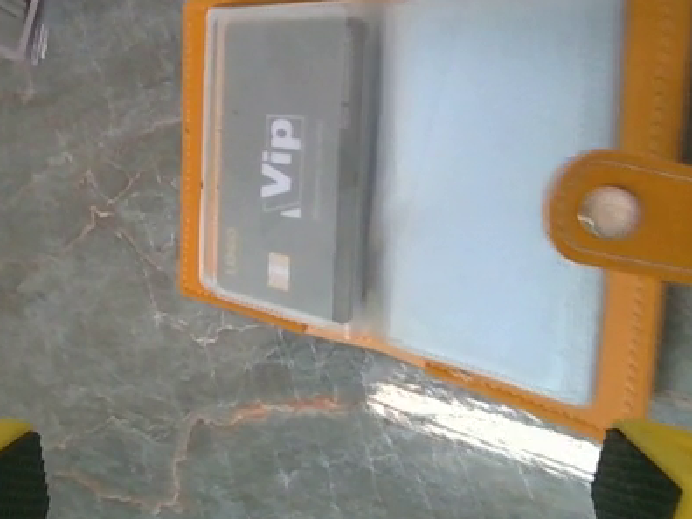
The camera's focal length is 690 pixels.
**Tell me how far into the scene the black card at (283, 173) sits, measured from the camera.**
Around 0.205 meters.

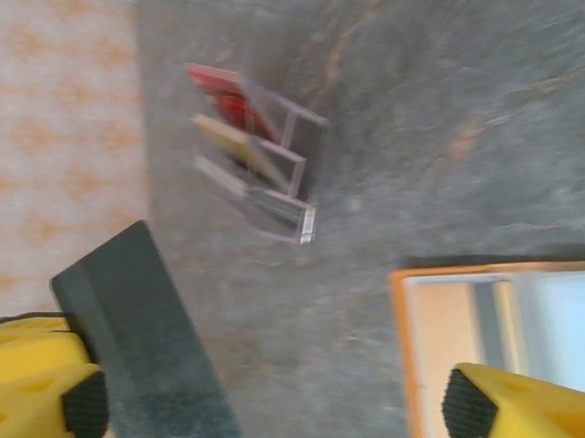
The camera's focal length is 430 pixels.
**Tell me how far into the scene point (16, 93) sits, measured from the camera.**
Around 0.624 meters.

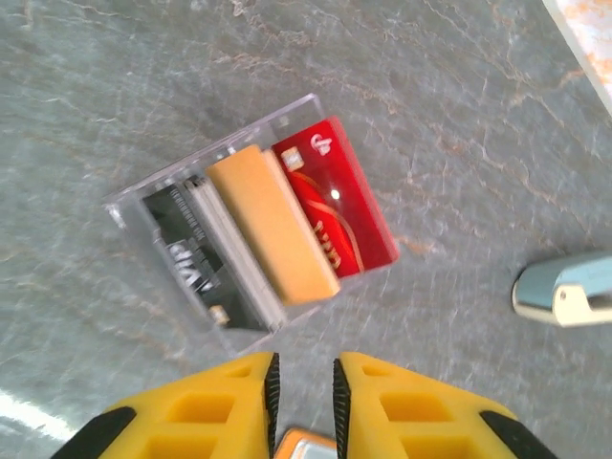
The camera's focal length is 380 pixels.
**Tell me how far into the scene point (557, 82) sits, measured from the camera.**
Around 0.347 meters.

